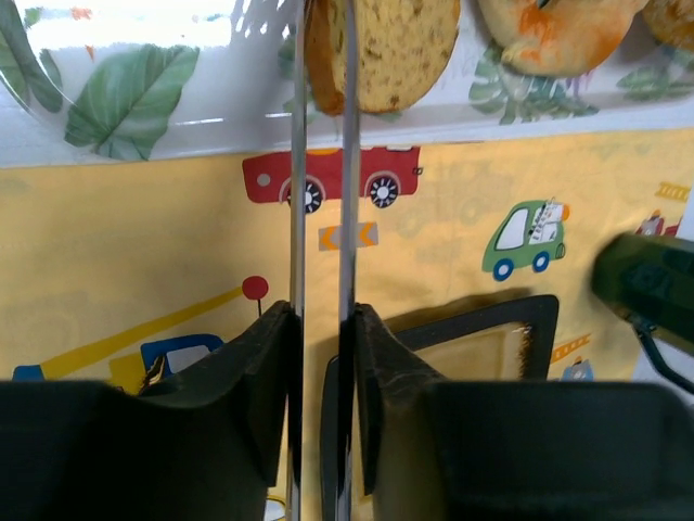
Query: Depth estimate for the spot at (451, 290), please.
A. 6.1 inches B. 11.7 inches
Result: B
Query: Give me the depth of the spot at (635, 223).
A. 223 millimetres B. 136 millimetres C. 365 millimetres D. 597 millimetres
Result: C
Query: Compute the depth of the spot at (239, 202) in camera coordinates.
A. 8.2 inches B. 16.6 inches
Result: A
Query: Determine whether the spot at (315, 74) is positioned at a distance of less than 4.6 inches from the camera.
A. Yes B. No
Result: B
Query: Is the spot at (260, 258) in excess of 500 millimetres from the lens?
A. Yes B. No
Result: B
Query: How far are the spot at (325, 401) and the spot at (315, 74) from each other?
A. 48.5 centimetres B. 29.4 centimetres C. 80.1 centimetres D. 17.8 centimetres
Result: D
